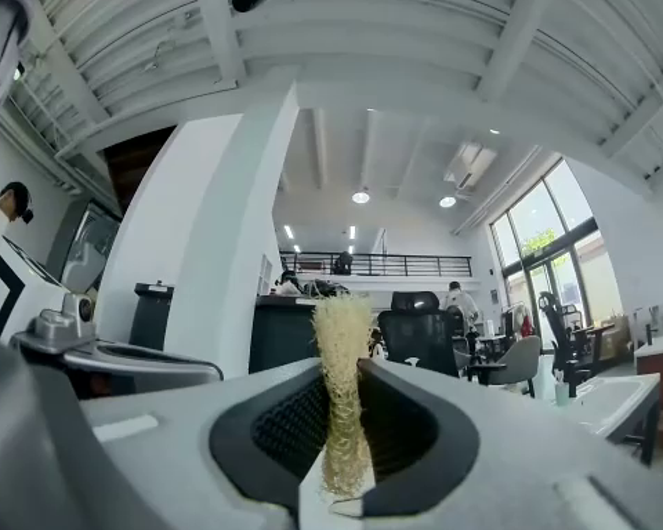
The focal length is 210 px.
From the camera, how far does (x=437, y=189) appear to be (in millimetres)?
5506

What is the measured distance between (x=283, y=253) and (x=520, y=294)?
698.9cm

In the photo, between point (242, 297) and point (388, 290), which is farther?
point (388, 290)

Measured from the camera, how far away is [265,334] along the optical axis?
0.881 metres

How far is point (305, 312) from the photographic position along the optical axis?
0.929 metres

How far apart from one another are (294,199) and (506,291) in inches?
275.03

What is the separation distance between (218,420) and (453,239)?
24.613 ft

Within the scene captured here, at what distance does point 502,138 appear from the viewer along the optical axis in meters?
3.463

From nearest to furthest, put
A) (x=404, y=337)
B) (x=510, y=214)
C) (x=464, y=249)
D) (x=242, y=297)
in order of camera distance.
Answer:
(x=242, y=297), (x=404, y=337), (x=510, y=214), (x=464, y=249)

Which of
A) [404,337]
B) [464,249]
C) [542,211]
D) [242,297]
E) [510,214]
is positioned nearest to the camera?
[242,297]

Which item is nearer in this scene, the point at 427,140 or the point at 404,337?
the point at 404,337

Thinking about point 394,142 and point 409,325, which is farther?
point 394,142

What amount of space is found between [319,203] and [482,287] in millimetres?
5800

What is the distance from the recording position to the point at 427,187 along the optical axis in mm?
5477

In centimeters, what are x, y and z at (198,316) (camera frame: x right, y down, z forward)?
(-42.5, 16.7, 60.4)

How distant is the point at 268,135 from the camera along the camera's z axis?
0.854 meters

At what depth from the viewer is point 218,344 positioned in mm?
582

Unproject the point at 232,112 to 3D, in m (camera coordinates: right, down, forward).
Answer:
(-0.768, -1.136, 1.284)

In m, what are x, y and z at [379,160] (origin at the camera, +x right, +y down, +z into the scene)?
(1.220, -2.733, 4.974)

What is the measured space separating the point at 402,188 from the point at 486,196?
242.1 cm

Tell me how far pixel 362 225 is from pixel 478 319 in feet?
14.444

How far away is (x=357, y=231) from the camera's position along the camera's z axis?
21.080 feet

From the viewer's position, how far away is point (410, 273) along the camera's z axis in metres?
6.170
